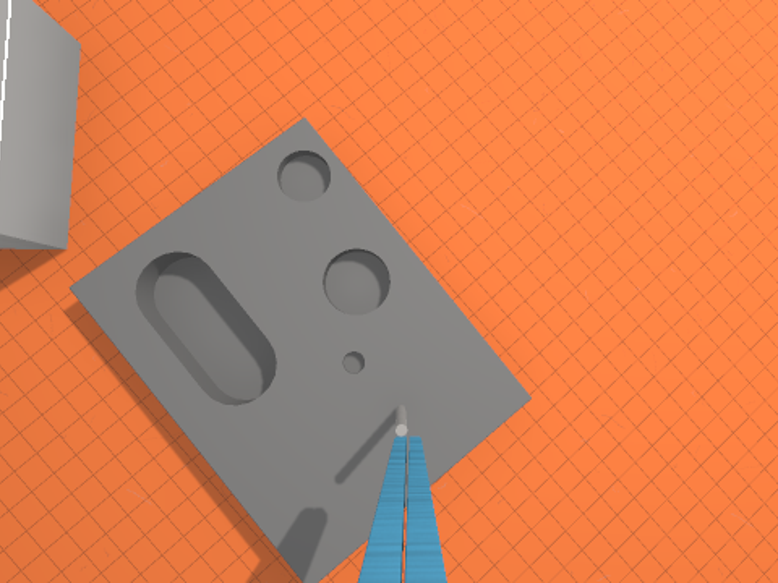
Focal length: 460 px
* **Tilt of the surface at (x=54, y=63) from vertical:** 0°
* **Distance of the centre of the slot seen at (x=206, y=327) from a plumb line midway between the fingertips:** 10cm
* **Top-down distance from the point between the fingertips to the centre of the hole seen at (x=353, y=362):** 3cm
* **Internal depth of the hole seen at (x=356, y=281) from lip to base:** 1cm
